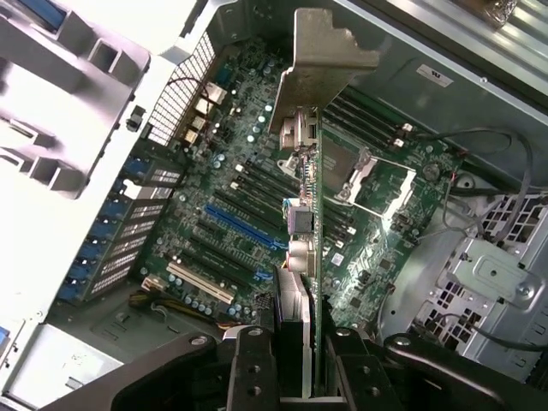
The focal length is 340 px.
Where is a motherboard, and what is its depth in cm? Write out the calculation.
Position in the image: (219, 240)
Edge pixels: (223, 327), (350, 88)
Size in pixels = √((350 − 223)² + (327 − 88)²) = 271 px
Physical size ≈ 31.5 cm
Depth = focal length × physical size ÷ size in pixels = 340 × 31.5 ÷ 271 = 39.5 cm
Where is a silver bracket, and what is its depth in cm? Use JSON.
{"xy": [328, 59], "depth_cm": 9.9}
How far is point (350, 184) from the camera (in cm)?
39.7
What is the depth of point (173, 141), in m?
0.369
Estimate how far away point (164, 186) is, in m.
0.357
